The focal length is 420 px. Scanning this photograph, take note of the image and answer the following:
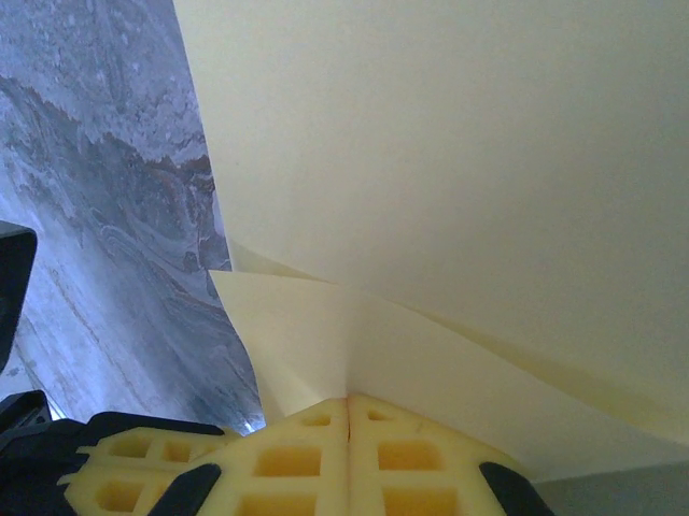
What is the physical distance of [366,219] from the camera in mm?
73

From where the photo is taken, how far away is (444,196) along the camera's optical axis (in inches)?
2.41

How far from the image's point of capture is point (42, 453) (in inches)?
4.18

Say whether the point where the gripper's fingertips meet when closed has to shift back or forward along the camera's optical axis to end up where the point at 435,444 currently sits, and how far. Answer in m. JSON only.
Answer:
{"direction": "back", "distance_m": 0.025}

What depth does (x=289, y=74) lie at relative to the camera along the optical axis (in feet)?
0.240

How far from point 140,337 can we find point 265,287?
110 millimetres

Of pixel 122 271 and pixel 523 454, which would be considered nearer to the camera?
pixel 523 454

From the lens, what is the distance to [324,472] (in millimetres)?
61

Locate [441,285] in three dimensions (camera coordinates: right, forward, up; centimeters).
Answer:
(1.5, 6.7, -0.4)

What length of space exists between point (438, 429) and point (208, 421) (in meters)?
0.116

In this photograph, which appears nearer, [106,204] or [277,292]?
[277,292]

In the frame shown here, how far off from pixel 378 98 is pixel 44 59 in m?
0.144

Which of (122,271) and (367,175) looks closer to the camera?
(367,175)

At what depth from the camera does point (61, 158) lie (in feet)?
0.556

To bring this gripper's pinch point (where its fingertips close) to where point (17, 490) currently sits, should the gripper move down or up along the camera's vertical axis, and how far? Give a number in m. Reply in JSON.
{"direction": "down", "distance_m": 0.019}

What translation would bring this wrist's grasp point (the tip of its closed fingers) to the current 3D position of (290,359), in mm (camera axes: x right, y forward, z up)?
(-15, 11, 10)

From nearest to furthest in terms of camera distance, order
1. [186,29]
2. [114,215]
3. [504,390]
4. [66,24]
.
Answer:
[504,390] < [186,29] < [66,24] < [114,215]

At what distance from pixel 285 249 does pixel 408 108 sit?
4.3 cm

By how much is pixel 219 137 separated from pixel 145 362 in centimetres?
13.7

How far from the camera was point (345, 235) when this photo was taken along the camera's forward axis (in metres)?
0.077

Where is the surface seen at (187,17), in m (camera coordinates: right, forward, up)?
(-0.033, 0.086, 0.050)

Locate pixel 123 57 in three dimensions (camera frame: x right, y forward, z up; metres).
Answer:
(-0.058, 0.109, 0.053)

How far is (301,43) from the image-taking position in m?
0.069

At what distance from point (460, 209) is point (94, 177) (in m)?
0.144

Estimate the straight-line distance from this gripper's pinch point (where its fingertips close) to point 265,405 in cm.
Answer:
3.8

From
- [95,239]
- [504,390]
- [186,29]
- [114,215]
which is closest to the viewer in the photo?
[504,390]

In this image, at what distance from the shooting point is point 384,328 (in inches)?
3.07
